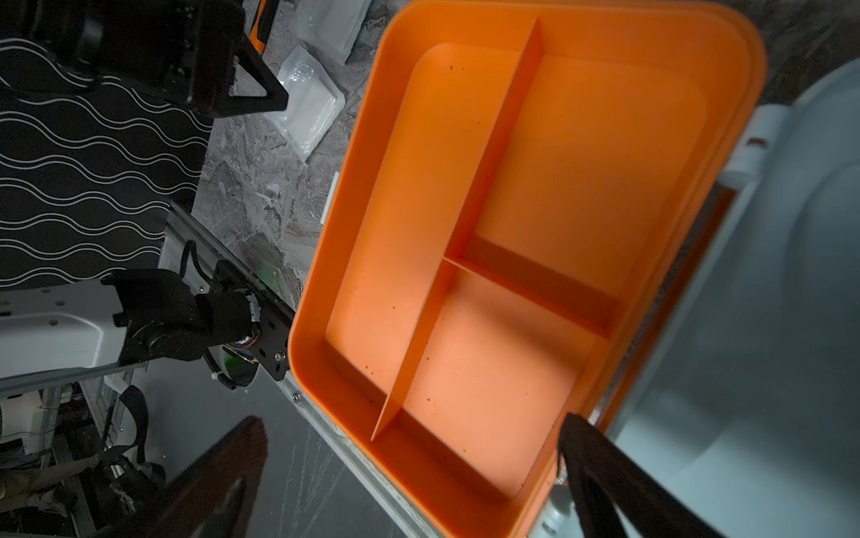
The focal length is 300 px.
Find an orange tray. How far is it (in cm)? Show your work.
Pixel: (551, 124)
Edges: (349, 146), (649, 304)
Apparent size = √((649 - 349)² + (304 - 146)²) = 339 px
True size ≈ 16.4 cm
Distance = focal length · true size / apparent size = 300 · 16.4 / 339 = 14.5 cm
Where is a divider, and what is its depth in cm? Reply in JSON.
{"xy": [533, 49], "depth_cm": 13.7}
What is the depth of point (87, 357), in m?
0.26
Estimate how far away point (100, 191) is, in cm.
47.7
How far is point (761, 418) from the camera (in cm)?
11.5
